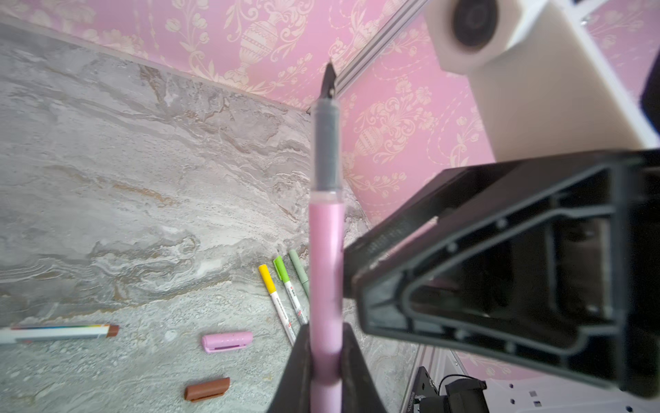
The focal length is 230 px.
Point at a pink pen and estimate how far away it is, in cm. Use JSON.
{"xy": [326, 250], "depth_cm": 7.4}
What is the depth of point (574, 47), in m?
0.073
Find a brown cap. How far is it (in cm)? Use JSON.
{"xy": [207, 389], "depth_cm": 23.5}
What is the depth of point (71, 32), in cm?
33.7
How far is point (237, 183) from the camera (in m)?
0.413
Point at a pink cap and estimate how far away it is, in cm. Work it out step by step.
Pixel: (227, 341)
Edge pixels: (202, 344), (253, 338)
Size in the image = sqrt((253 - 202)^2 + (344 - 338)^2) = 51 px
Actual size ≈ 5.8 cm
Depth = focal length * actual size / size in the image = 230 * 5.8 / 51 = 26.2 cm
